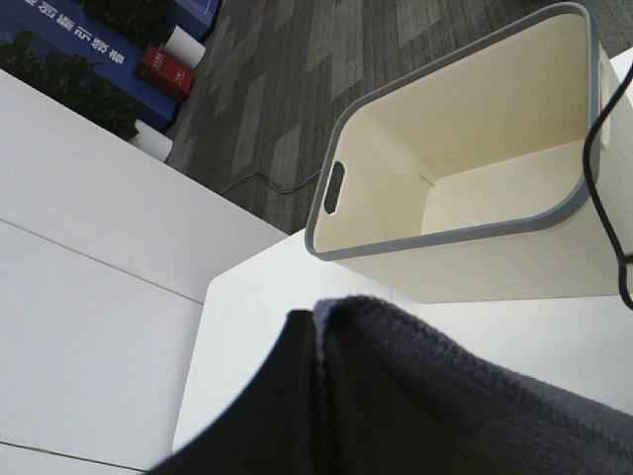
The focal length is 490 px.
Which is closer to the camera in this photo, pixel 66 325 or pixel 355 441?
pixel 355 441

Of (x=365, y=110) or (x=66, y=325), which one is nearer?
(x=365, y=110)

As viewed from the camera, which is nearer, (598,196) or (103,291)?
(598,196)

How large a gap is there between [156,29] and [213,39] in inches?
24.59

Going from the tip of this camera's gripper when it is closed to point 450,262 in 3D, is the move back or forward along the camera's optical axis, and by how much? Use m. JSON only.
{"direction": "forward", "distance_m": 0.418}

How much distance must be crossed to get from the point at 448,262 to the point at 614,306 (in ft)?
0.59

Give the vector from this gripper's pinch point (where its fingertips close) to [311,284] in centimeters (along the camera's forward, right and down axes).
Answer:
(82.3, -0.7, 10.1)

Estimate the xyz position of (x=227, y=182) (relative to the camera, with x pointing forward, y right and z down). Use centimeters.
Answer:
(347.4, -61.7, -23.7)

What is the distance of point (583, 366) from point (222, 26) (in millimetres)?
5743

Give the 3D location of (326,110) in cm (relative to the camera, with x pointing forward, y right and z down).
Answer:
(284.5, 7.2, -61.5)

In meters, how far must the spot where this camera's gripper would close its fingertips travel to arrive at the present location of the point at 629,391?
0.50

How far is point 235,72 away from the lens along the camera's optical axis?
4.45 meters

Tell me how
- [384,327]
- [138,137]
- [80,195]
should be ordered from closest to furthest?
[384,327] < [80,195] < [138,137]

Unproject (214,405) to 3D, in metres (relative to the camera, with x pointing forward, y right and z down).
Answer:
(0.999, -0.204, 0.385)

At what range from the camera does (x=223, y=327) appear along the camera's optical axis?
1120 millimetres

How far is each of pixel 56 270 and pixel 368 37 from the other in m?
2.31

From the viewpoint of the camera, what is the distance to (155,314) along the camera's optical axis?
118.2 centimetres

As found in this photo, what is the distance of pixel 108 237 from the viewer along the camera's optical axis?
3.903 feet

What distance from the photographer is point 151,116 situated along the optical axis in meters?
5.34

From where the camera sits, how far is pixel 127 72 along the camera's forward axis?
17.204 feet

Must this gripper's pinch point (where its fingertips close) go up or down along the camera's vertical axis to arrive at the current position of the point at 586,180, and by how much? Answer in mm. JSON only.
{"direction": "up", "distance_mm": 60}

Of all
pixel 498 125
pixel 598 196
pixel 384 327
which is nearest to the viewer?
pixel 384 327

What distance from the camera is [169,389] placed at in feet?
3.67

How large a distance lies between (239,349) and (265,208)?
1880 mm

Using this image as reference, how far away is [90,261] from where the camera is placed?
1128 mm

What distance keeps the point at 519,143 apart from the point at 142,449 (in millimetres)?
930

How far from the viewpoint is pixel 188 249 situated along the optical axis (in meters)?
1.35
